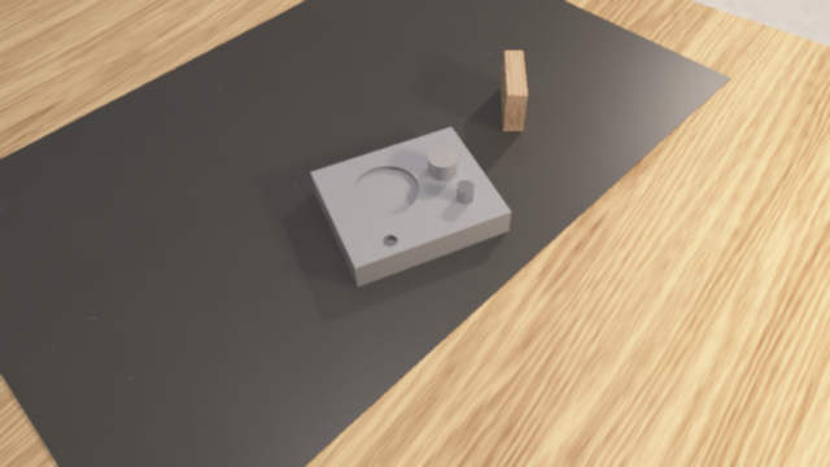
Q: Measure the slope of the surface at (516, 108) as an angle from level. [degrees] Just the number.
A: 90
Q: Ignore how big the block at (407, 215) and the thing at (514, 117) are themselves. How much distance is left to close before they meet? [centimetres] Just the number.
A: 4
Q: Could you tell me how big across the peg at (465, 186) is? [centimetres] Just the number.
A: 1
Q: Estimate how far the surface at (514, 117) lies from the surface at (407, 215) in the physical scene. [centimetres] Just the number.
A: 13
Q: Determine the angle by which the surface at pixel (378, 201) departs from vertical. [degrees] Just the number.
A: 90
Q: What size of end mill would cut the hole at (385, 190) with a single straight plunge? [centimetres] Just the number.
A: 5
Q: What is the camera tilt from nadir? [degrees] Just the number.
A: 39
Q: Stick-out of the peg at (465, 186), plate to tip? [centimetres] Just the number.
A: 1
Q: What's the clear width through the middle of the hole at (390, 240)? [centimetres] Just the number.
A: 1
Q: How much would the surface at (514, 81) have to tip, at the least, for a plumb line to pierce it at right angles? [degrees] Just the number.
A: 1
